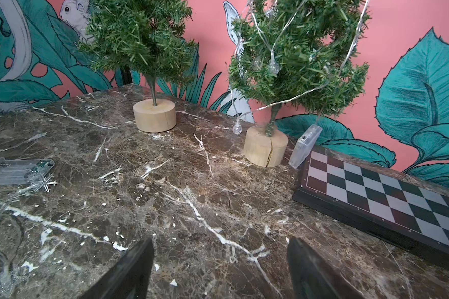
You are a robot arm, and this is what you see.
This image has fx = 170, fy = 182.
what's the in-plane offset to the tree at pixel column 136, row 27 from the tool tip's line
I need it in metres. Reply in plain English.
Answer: Relative to where the gripper currently aims, the tree at pixel column 136, row 27 lies 0.143 m left and 0.135 m up.
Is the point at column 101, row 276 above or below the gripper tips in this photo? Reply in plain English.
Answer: The point at column 101, row 276 appears below the gripper tips in the photo.
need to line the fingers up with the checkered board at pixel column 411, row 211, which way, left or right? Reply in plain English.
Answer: With the gripper as reference, the checkered board at pixel column 411, row 211 sits to the right.
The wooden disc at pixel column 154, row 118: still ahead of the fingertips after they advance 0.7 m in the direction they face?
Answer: no
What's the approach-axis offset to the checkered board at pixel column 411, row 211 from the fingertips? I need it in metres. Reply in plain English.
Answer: The remaining forward travel before the fingers are even with the checkered board at pixel column 411, row 211 is 0.149 m.
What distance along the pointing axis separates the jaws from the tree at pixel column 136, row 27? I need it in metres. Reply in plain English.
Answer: In the pointing direction, the distance still to close between the jaws and the tree at pixel column 136, row 27 is 0.288 m.
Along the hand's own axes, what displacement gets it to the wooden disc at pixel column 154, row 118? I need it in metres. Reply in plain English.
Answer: Using the gripper's own axes, the move from the fingertips to the wooden disc at pixel column 154, row 118 is 0.160 m left, 0.033 m down and 0.351 m forward.
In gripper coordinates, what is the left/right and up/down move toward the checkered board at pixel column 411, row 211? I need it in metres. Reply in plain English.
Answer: To center the checkered board at pixel column 411, row 211 on the tool axis, the gripper moves 0.316 m right and 0.118 m down.
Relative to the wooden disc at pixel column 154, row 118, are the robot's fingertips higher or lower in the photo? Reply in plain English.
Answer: In the photo, the robot's fingertips appear lower than the wooden disc at pixel column 154, row 118.
